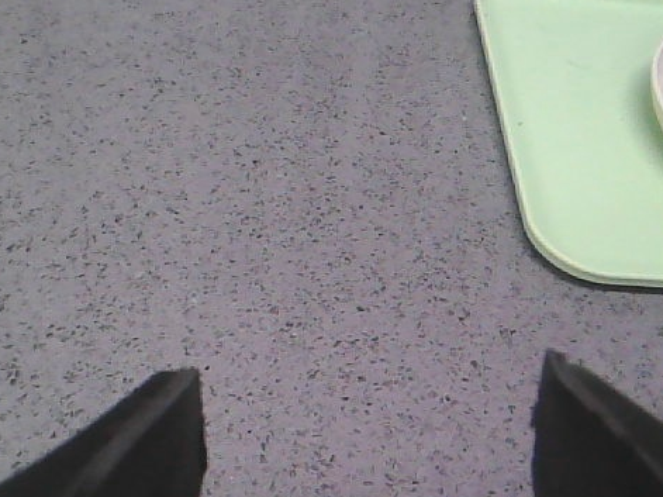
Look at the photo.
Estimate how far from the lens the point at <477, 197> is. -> It's about 34.9 cm away.
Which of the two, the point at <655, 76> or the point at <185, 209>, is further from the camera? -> the point at <655, 76>
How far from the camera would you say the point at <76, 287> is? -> Maybe 29.2 cm.
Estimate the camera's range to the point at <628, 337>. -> Depth: 30.1 cm.
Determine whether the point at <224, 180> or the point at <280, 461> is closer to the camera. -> The point at <280, 461> sits closer.
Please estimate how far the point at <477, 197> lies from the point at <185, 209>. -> Approximately 14.5 cm.
